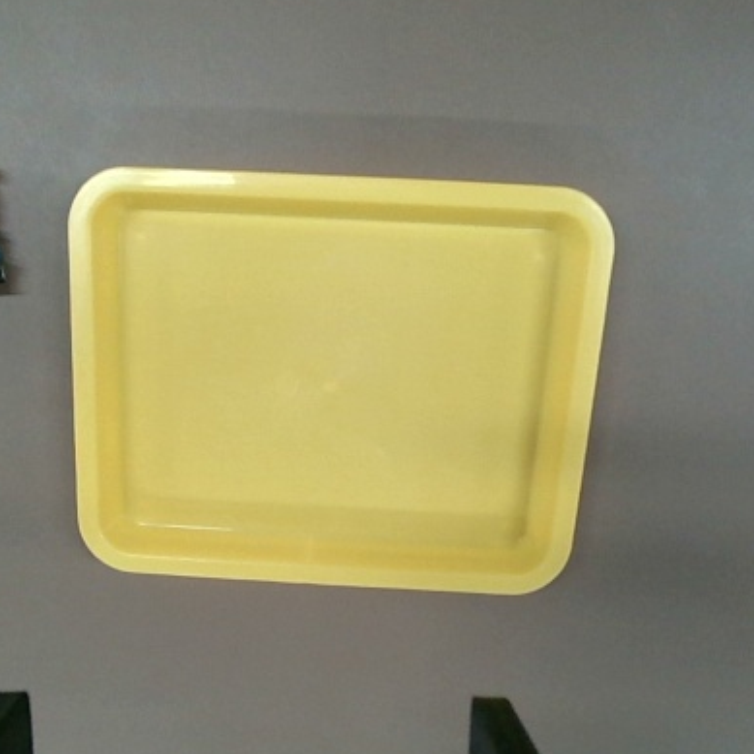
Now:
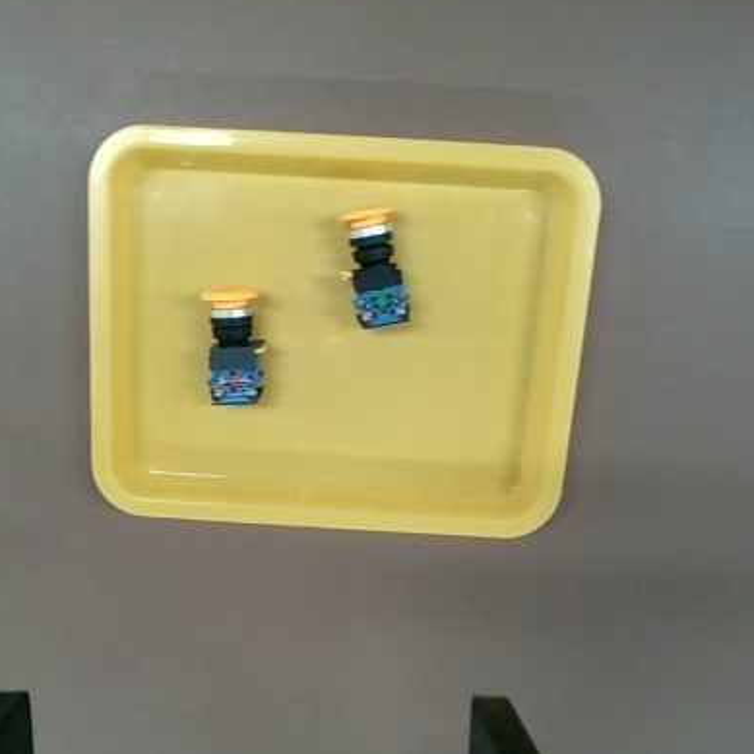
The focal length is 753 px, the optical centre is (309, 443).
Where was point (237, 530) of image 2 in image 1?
[232, 583]
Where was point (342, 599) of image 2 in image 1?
[342, 654]
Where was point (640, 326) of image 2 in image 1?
[657, 371]
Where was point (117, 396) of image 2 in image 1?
[103, 449]
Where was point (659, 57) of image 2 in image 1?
[679, 85]
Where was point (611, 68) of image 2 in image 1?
[626, 98]
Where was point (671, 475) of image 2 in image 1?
[689, 526]
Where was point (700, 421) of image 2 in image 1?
[721, 470]
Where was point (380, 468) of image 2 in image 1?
[381, 519]
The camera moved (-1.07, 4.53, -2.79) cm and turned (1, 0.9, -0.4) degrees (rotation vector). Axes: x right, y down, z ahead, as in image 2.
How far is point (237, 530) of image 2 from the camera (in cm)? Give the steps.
In image 1: (232, 583)
Lens distortion: small
Corrected for the turn = (232, 583) rotated by (-1, -0.9, 0.4) degrees = (219, 596)
Disparity in y = 596 - 530 = 66 px
Pixels from centre = 596 - 443 = 153 px
Depth = (focal length * move down - pixels from centre * move ahead) / disparity = (753 * 4.53 - 153 * (-2.79)) / 66 = (3411.09 - (-426.87)) / 66 = 3837.96 / 66 = 58.2 cm
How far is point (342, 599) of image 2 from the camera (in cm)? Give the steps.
In image 1: (342, 654)
Lens distortion: small
Corrected for the turn = (342, 654) rotated by (-1, -0.9, 0.4) degrees = (329, 668)
Disparity in y = 668 - 599 = 69 px
Pixels from centre = 668 - 443 = 225 px
Depth = (focal length * move down - pixels from centre * move ahead) / disparity = (753 * 4.53 - 225 * (-2.79)) / 69 = (3411.09 - (-627.75)) / 69 = 4038.84 / 69 = 58.5 cm
